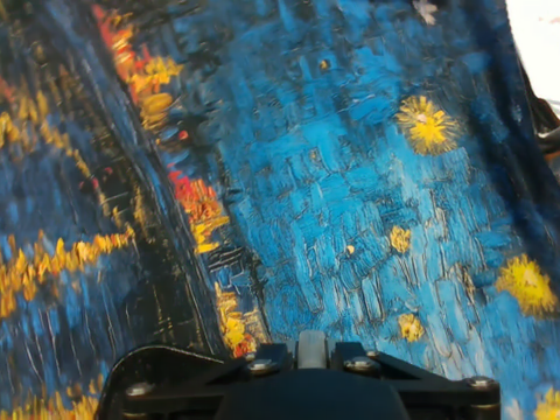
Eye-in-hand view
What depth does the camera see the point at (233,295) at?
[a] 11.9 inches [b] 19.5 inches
b
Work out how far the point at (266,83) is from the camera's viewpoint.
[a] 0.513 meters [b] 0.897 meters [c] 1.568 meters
a
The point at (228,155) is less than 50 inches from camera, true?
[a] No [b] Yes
b
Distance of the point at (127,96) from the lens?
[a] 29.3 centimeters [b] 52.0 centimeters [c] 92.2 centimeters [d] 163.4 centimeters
b
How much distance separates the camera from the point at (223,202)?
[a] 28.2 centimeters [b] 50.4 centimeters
b
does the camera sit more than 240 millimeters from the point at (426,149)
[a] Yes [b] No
a
